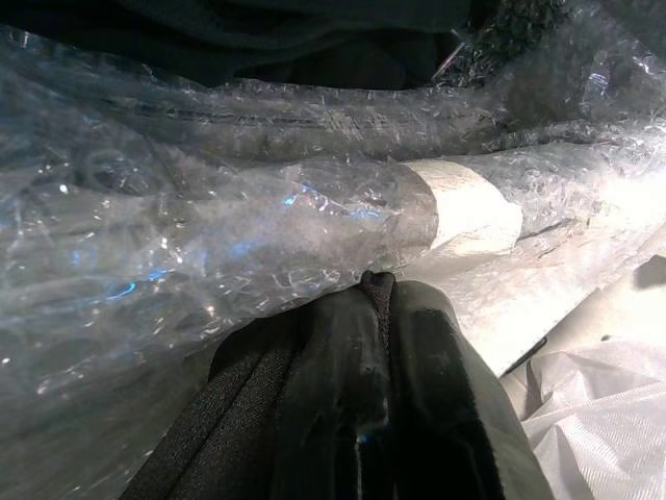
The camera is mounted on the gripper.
If you measured from the camera, would point (179, 76) or the bubble wrap at (209, 240) be closer?
Answer:
the bubble wrap at (209, 240)
Compute the depth of point (446, 232) in camera coordinates.
Answer:
9.0 centimetres
Judge whether point (222, 409) lies more than 20 centimetres away from the camera.
Answer:
no
Please give distance of point (228, 236) from the bubble wrap at (209, 240).
Answer:
0.3 centimetres
How far into the scene is point (204, 244), counting from the camera?
Answer:
6.8 centimetres
the depth at point (228, 236)?
Answer:
6.9 centimetres
What's the spatial distance between point (204, 244) and point (222, 409)?
Answer:
2.7 centimetres
How far does the camera sit from point (224, 200)?
Answer:
6.9 centimetres
